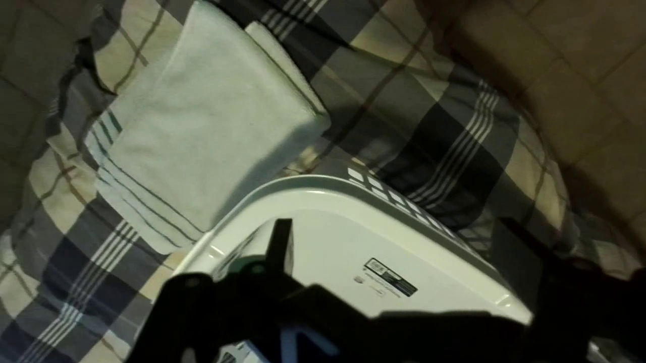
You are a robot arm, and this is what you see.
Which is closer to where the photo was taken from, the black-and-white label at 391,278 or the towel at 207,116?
the towel
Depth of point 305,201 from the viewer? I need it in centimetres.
31.1 centimetres
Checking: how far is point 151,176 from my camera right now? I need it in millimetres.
568 millimetres
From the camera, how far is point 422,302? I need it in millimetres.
647 millimetres
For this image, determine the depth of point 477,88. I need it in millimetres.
630 millimetres
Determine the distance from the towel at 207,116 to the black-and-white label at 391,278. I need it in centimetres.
39.4 centimetres
